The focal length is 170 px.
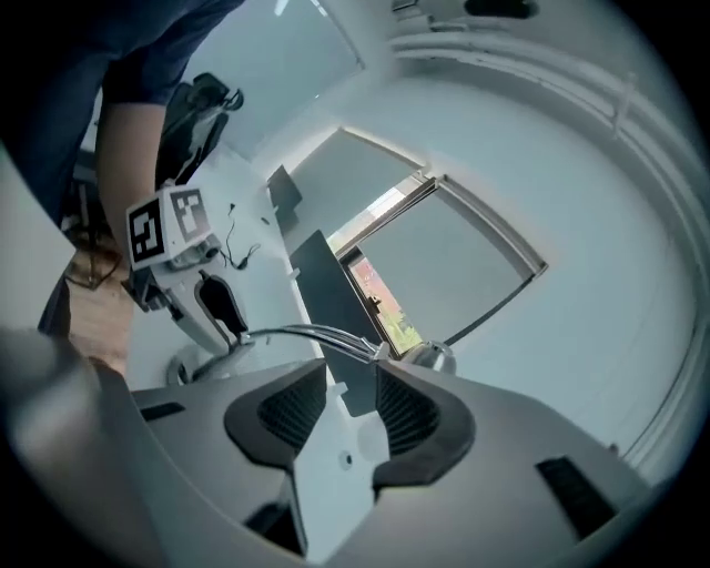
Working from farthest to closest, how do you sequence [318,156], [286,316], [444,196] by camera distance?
[318,156] > [444,196] > [286,316]

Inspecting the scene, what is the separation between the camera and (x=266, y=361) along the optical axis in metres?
0.424

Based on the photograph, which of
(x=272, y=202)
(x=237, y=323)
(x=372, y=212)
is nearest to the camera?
(x=237, y=323)

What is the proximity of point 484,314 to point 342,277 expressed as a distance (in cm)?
64.3

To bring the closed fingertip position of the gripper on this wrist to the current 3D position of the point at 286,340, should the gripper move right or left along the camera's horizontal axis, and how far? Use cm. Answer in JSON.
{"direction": "left", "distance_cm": 22.8}

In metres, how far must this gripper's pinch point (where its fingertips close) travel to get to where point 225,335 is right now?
0.157

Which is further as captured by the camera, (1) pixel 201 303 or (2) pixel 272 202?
(2) pixel 272 202

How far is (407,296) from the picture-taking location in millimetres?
801

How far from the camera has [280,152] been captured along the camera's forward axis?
1.468 m

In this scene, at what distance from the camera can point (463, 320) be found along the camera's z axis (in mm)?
662

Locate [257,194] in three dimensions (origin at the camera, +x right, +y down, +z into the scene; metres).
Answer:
(-0.718, -0.644, 1.074)

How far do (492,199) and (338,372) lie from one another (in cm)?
103.5

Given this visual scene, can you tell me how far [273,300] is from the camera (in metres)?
0.608

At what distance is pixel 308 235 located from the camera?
1.134 m

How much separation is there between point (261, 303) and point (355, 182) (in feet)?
3.313

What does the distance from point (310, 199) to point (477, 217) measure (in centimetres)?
118.4

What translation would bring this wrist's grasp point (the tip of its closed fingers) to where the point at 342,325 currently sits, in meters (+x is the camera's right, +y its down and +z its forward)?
(-0.037, 0.113, 0.500)

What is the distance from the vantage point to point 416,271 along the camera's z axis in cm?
80.9

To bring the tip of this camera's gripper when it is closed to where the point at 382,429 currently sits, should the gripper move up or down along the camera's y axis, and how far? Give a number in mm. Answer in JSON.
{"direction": "down", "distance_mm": 507}

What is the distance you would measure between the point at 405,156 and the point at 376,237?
25.33 inches

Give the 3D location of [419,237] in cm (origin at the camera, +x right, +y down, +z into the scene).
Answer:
(35.0, -22.7, 84.2)

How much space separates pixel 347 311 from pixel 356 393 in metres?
0.292

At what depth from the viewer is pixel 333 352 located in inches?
23.38

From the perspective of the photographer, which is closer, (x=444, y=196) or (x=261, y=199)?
(x=444, y=196)

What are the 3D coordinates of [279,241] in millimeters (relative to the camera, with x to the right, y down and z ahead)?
(-446, -234, 935)

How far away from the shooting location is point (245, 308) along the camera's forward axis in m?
0.472
